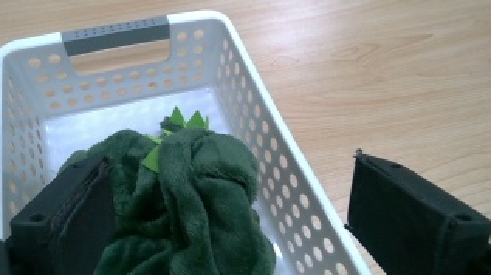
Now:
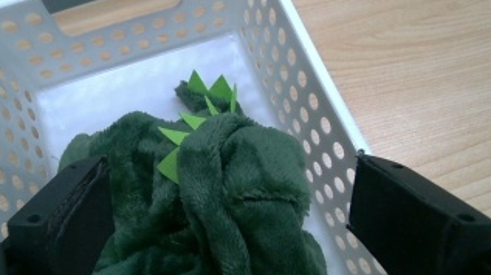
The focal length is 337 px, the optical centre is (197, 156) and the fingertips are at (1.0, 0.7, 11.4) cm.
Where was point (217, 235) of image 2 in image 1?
[184, 202]
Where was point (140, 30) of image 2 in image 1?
[135, 77]
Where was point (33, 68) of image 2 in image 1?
[45, 99]
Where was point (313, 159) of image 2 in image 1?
[267, 176]
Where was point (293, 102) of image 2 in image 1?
[252, 132]
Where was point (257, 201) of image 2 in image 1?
[216, 178]
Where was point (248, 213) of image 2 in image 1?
[208, 185]
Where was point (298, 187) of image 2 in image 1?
[246, 171]
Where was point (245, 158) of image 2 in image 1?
[208, 148]
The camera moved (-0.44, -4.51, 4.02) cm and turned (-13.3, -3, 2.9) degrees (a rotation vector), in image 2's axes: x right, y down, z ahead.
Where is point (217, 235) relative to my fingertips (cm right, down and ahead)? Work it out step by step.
Match in image 1: (184, 202)
Lens distortion: small
With the camera's turn undone = (184, 202) rotated by (13.3, 3, -2.9) degrees = (202, 124)
Shift in y = 124 - 235 = -111 px
Pixels from centre = 124 - 156 = -32 px
Depth = (focal length * move down - pixels from centre * move ahead) / shift = (337 * (-4.51) - (-32) * 4.02) / (-111) = (-1519.87 - (-128.64)) / (-111) = -1391.23 / (-111) = 12.5 cm
Right of the camera = (x - centre x) * depth / focal length = (217 - 197) * 12.5 / 337 = 0.7 cm
Down from the camera = (y - centre y) * depth / focal length = (235 - 156) * 12.5 / 337 = 2.9 cm
From the fingertips = (right, down, depth) - fingertips = (0.7, 2.9, 12.5) - (1.0, 0.7, 11.4) = (-0.3, 2.2, 1.1) cm
Would the fingertips close on that exact spot? no
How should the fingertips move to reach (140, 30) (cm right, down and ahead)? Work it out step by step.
Match in image 1: (135, 77)
Lens distortion: small
With the camera's turn undone = (135, 77) rotated by (13.3, 3, -2.9) degrees = (142, -8)
Shift in y = -8 - 30 = -38 px
Pixels from centre = -8 - 156 = -164 px
Depth = (focal length * move down - pixels from centre * move ahead) / shift = (337 * (-4.51) - (-164) * 4.02) / (-38) = (-1519.87 - (-659.28)) / (-38) = -860.59 / (-38) = 22.6 cm
Right of the camera = (x - centre x) * depth / focal length = (140 - 197) * 22.6 / 337 = -3.8 cm
Down from the camera = (y - centre y) * depth / focal length = (30 - 156) * 22.6 / 337 = -8.4 cm
From the fingertips = (right, down, depth) - fingertips = (-3.8, -8.4, 22.6) - (1.0, 0.7, 11.4) = (-4.8, -9.1, 11.2) cm
Would the fingertips close on that exact spot? no
